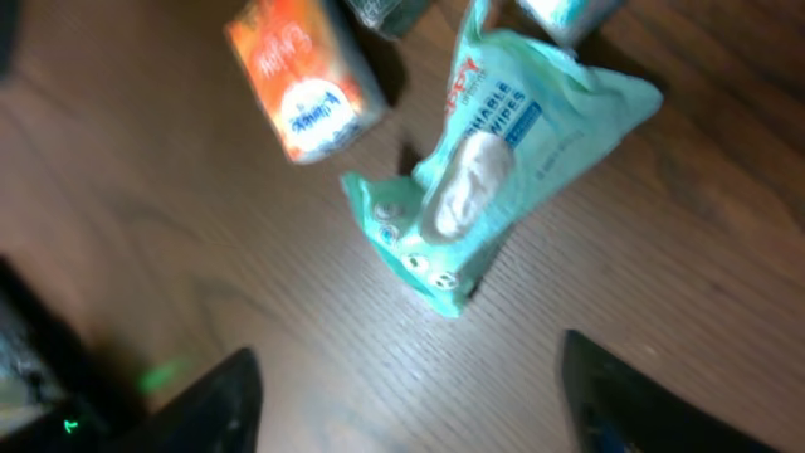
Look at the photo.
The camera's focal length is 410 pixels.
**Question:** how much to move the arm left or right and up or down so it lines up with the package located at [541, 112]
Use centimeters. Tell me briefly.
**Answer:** About 4.8 centimeters right and 4.8 centimeters up.

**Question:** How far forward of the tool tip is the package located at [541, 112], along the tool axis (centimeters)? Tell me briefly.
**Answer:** Around 7.0 centimeters forward.

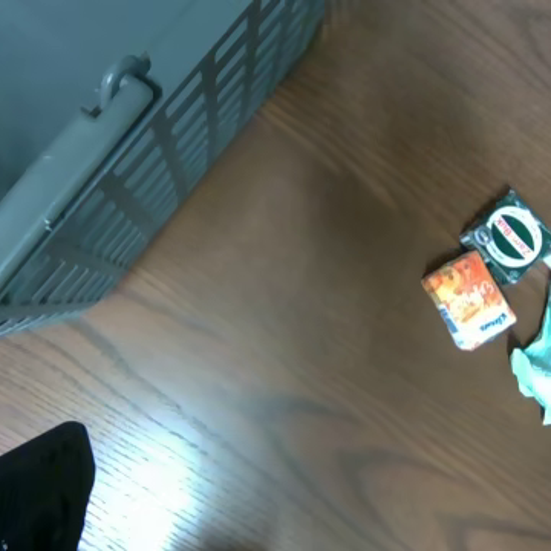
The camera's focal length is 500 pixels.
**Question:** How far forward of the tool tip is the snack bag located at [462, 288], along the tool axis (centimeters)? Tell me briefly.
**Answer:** Around 31.2 centimeters forward.

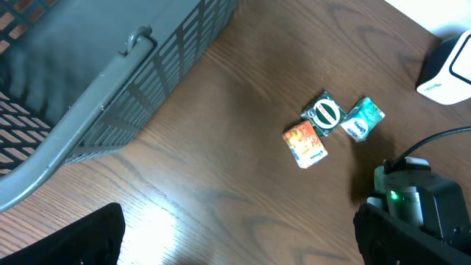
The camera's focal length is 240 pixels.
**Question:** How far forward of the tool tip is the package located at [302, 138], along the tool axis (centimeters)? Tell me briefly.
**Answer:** Around 31.0 centimeters forward.

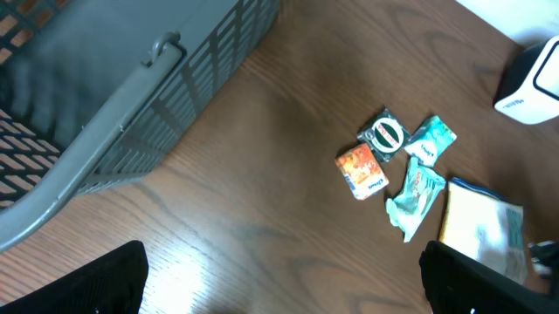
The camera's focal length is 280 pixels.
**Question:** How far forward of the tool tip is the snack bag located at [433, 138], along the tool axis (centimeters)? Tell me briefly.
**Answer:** Around 34.9 centimeters forward.

